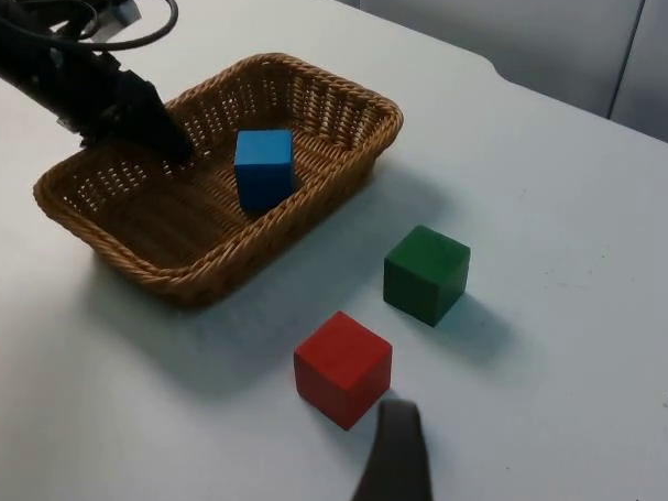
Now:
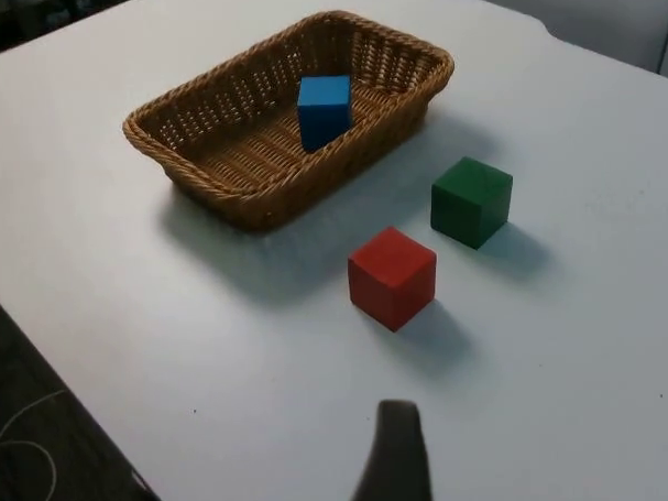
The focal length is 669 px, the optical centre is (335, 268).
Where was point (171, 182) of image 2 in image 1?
[91, 250]
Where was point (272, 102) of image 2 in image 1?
[206, 153]
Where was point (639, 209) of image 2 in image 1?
[601, 277]
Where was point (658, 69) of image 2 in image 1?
[609, 114]
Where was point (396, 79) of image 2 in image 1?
[341, 129]
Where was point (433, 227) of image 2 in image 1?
[386, 301]
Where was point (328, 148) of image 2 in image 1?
[269, 217]
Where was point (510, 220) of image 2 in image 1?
[467, 290]
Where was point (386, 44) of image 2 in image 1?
[330, 91]
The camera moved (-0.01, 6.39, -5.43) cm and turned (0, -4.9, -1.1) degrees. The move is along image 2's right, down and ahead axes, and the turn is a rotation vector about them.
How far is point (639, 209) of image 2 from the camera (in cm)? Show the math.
In image 1: (601, 277)
Lens distortion: small
Without the rotation = (601, 277) rotated by (0, 4.9, 1.1) degrees = (670, 283)
Parallax in y = 283 − 209 = 74 px
Pixels from centre = 283 − 268 = 15 px
Depth = (focal length × move down − pixels from centre × move ahead) / parallax = (669 × 6.39 − 15 × (-5.43)) / 74 = (4274.91 − (-81.45)) / 74 = 4356.36 / 74 = 58.9 cm
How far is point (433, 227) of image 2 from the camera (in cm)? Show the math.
In image 1: (386, 301)
Lens distortion: small
Without the rotation = (386, 301) rotated by (0, 4.9, 1.1) degrees = (443, 303)
Parallax in y = 303 − 227 = 76 px
Pixels from centre = 303 − 268 = 35 px
Depth = (focal length × move down − pixels from centre × move ahead) / parallax = (669 × 6.39 − 35 × (-5.43)) / 76 = (4274.91 − (-190.05)) / 76 = 4464.96 / 76 = 58.7 cm
